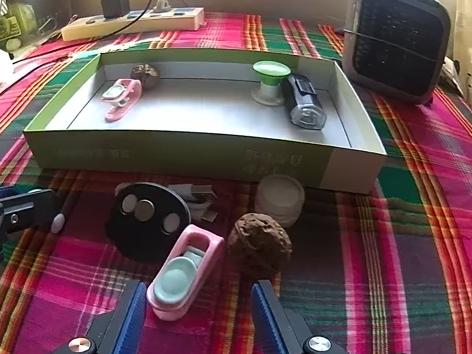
<question>To place the small dark heater at 398,37 at the walnut at 261,247, would a person move it down or up in the picture? Answer in JSON.</question>
<answer>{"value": "down"}</answer>
<question>which direction in depth does the small dark heater at 398,37 travel to get to the walnut at 261,247: farther from the camera or closer to it? Answer in JSON.</question>
<answer>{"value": "closer"}</answer>
<question>Which direction, right or left, would a robot push the black disc at 148,218 to get it to the white round jar at 280,194? Answer in JSON.</question>
<answer>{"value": "right"}</answer>
